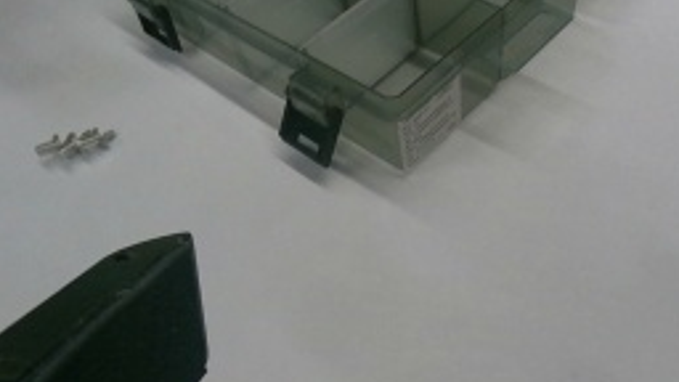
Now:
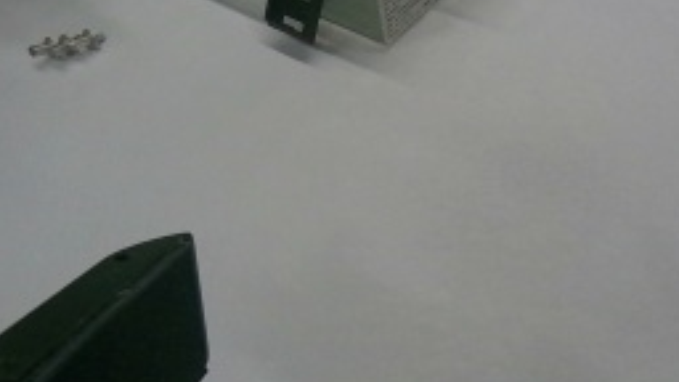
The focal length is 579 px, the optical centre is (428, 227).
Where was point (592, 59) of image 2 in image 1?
[625, 204]
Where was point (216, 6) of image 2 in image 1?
[231, 106]
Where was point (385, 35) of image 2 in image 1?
[405, 163]
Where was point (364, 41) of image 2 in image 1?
[383, 164]
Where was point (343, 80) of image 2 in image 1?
[357, 209]
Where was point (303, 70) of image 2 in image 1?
[316, 191]
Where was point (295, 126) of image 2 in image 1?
[304, 261]
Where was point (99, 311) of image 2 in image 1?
on the gripper
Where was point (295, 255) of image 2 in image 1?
out of view
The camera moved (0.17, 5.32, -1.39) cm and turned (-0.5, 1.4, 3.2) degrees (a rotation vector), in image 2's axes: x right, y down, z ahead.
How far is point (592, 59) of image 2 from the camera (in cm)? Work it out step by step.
In image 1: (625, 204)
Lens distortion: small
Corrected for the turn = (625, 204) rotated by (0.5, -1.4, -3.2) degrees = (608, 189)
Parallax in y = 189 - 59 = 130 px
Pixels from centre = 189 - 227 = -38 px
Depth = (focal length · move down - pixels from centre · move ahead) / parallax = (579 · 5.32 - (-38) · (-1.39)) / 130 = (3080.28 - 52.82) / 130 = 3027.46 / 130 = 23.3 cm
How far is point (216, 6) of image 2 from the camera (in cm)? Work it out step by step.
In image 1: (231, 106)
Lens distortion: small
Corrected for the turn = (231, 106) rotated by (0.5, -1.4, -3.2) degrees = (208, 111)
Parallax in y = 111 - 6 = 105 px
Pixels from centre = 111 - 227 = -116 px
Depth = (focal length · move down - pixels from centre · move ahead) / parallax = (579 · 5.32 - (-116) · (-1.39)) / 105 = (3080.28 - 161.24) / 105 = 2919.04 / 105 = 27.8 cm
